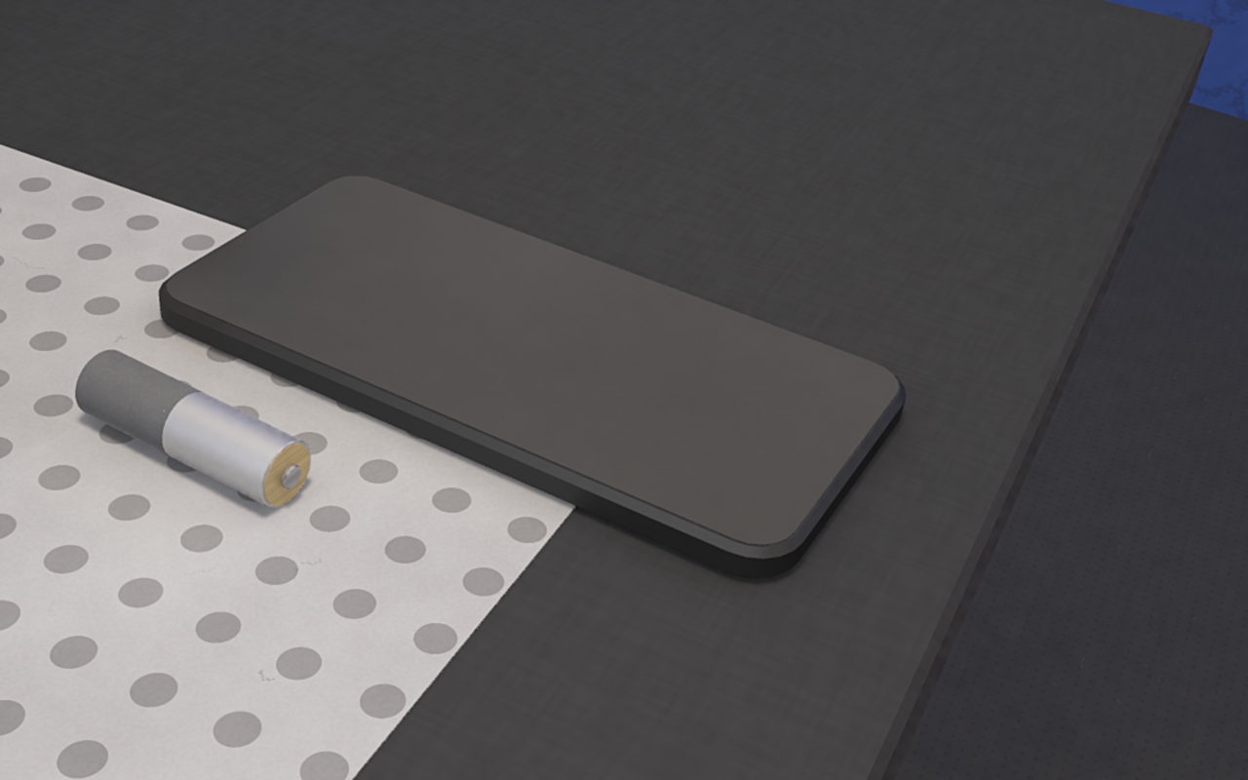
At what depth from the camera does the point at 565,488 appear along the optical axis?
299 millimetres

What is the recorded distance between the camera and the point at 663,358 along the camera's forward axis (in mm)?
332

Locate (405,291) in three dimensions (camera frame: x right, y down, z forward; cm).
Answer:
(-5.0, -2.3, 34.5)

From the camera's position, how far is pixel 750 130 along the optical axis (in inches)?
17.72

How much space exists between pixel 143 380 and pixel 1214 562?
1.609 m

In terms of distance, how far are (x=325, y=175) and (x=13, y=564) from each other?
161 mm

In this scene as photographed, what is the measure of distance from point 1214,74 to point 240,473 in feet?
9.005

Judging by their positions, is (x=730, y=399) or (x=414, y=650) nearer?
(x=414, y=650)

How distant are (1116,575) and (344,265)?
147.0cm

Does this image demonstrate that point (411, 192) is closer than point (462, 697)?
No

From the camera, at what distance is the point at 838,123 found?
0.460m

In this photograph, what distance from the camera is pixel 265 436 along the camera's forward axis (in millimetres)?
288

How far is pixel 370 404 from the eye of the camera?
31.5cm

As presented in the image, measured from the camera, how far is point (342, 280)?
34.6cm

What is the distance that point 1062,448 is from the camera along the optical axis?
1.851 m

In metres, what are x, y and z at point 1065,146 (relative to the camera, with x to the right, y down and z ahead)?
(0.135, -0.075, 0.461)

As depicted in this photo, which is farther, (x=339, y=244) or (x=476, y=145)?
(x=476, y=145)
